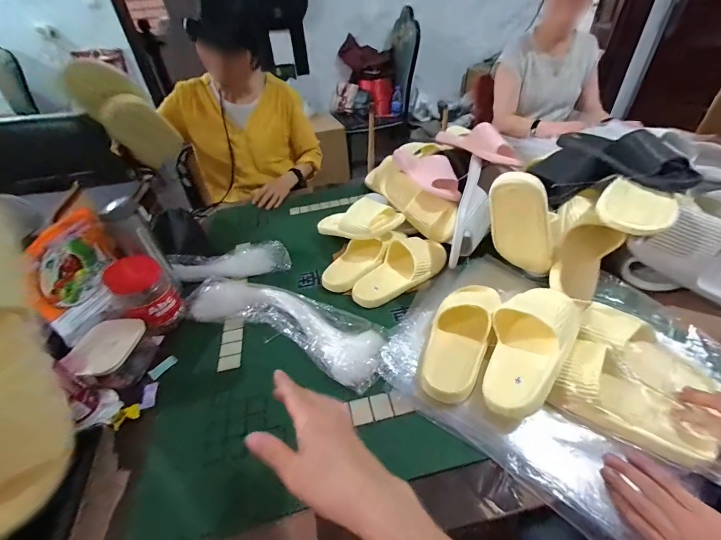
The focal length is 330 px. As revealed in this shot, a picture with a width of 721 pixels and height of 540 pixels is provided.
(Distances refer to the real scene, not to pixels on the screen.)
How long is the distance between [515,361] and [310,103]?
8.300 ft

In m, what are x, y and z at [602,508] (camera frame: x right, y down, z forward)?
(0.278, 0.275, 0.375)

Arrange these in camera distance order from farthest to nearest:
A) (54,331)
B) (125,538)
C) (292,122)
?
1. (292,122)
2. (54,331)
3. (125,538)

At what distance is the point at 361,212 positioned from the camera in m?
0.690

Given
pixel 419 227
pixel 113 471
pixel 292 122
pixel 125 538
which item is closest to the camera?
pixel 125 538

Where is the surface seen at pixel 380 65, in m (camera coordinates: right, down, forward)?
(0.144, -1.463, 2.339)

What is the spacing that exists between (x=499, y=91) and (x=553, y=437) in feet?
4.512

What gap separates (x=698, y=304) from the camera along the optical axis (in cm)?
61.2

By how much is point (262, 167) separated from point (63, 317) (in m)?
0.783

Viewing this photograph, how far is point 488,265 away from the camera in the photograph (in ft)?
2.215

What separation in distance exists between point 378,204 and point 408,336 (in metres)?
0.285

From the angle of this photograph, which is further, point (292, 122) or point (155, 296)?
point (292, 122)

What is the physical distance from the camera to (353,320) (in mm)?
593

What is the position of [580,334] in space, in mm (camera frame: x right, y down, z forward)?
(317, 93, 472)

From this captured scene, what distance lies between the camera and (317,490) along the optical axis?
0.831 ft

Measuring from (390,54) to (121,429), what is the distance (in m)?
2.770

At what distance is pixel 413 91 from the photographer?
7.997 ft

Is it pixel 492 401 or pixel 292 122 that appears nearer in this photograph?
pixel 492 401

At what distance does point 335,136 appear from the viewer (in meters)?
1.736

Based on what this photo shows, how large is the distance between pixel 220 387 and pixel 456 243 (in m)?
0.505

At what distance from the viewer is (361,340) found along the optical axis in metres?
0.543

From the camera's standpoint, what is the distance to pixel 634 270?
2.129 ft

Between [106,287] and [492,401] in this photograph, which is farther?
[106,287]
